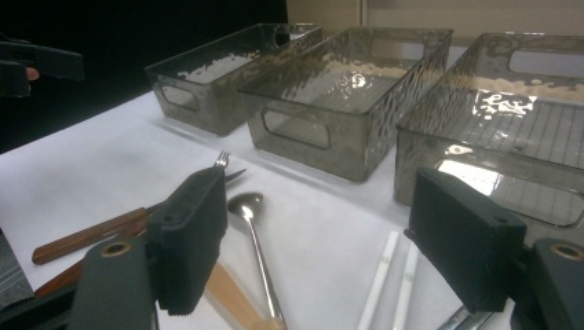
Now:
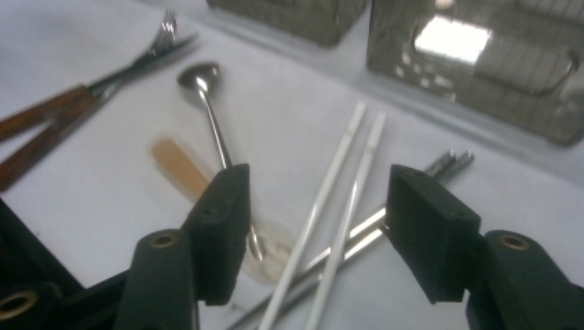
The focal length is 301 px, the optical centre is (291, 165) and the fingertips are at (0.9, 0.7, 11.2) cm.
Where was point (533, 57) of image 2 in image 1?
[547, 197]
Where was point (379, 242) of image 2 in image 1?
out of view
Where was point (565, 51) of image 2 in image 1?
[576, 192]
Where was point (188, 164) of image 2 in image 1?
[231, 285]
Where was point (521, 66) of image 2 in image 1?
[538, 204]
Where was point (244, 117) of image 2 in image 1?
[285, 242]
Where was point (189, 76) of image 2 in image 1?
[236, 204]
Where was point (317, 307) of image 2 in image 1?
out of view
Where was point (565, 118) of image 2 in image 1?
out of view
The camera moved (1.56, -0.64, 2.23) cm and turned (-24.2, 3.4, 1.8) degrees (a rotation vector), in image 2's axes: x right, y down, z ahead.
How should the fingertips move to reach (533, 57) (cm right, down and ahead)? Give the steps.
In image 1: (547, 197)
Lens distortion: small
Corrected for the turn = (547, 197) rotated by (24.2, -3.4, -1.8) degrees = (528, 60)
Shift in x = 528 - 533 = -5 px, too small to triangulate
Estimated depth ≈ 15.9 cm
Right of the camera ≈ 13.0 cm
Down from the camera ≈ -5.8 cm
From the fingertips = (right, down, depth) - fingertips = (13.0, -5.8, 15.9) - (0.9, 0.7, 11.2) = (12.1, -6.5, 4.7) cm
Between the fingers? no
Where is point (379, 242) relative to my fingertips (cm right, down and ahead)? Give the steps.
In image 1: out of view, so can't triangulate
Estimated depth ≈ 17.5 cm
Right of the camera = (x - centre x) * depth / focal length = (379 - 291) * 17.5 / 301 = 5.1 cm
Down from the camera = (y - centre y) * depth / focal length = (242 - 165) * 17.5 / 301 = 4.5 cm
From the fingertips = (right, down, depth) - fingertips = (5.1, 4.5, 17.5) - (0.9, 0.7, 11.2) = (4.2, 3.8, 6.3) cm
Between the fingers? no
